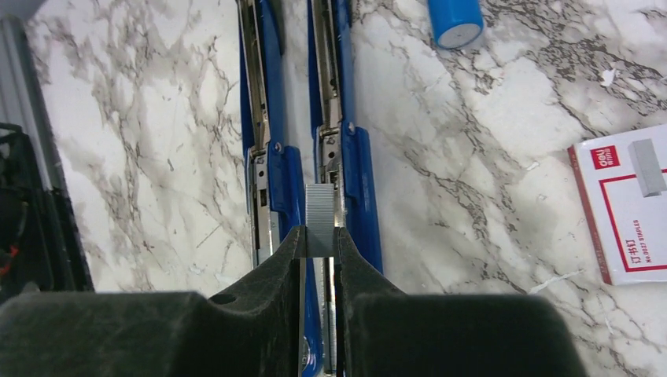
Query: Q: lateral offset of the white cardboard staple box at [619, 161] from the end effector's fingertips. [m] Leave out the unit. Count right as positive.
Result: 0.138
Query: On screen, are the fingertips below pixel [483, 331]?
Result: no
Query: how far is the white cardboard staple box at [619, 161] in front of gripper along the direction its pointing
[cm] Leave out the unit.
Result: 3.0
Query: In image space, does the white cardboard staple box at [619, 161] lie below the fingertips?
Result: no
